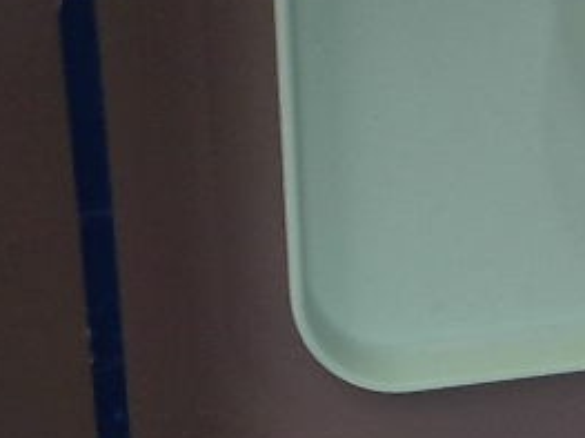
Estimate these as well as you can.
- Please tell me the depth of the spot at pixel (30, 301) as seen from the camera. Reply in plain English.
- Close to 28.6 centimetres.
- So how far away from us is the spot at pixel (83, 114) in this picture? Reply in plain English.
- 27.4 centimetres, roughly.
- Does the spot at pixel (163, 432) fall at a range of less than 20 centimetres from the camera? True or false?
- false
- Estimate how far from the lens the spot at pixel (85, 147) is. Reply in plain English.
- It's about 27.6 centimetres away.
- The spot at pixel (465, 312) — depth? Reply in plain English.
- Its depth is about 31.6 centimetres.
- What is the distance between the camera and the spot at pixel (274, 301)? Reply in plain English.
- Somewhere near 30.3 centimetres.
